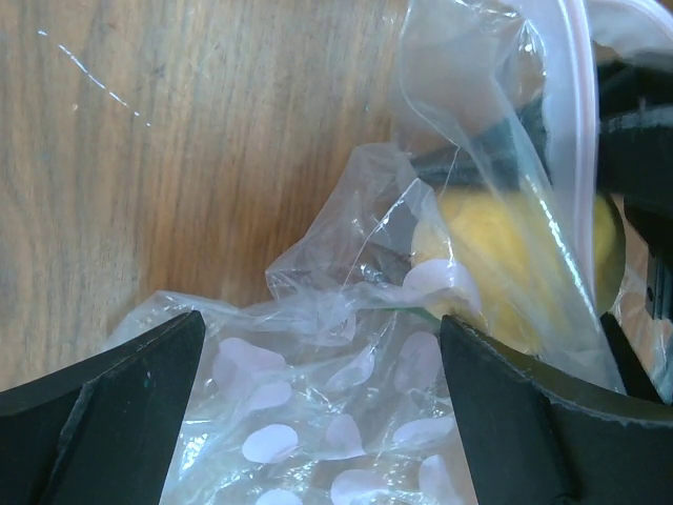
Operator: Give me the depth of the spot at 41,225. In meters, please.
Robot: The spot at 41,225 sits about 0.155 m away.
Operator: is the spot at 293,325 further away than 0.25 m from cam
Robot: No
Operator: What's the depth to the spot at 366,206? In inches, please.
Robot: It's 7.3 in away.
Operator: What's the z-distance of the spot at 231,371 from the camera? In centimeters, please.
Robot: That's 19.4 cm.
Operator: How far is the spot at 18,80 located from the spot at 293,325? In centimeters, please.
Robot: About 14.1 cm.
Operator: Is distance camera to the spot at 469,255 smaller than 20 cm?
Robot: Yes
